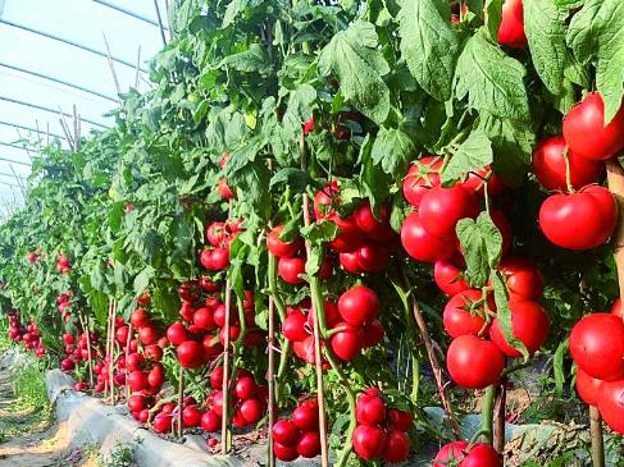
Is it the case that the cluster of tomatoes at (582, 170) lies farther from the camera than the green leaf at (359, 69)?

No

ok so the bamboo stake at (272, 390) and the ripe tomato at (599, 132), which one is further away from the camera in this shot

The farther one is the bamboo stake.

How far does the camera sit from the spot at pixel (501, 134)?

Approximately 1.15 meters.

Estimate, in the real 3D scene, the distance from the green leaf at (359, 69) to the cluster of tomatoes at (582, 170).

0.37 meters or so.

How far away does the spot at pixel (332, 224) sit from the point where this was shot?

It's roughly 1.63 meters from the lens.

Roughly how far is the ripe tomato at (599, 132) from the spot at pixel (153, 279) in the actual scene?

approx 1.94 meters

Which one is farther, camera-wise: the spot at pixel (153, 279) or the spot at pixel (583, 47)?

I'd go with the spot at pixel (153, 279).

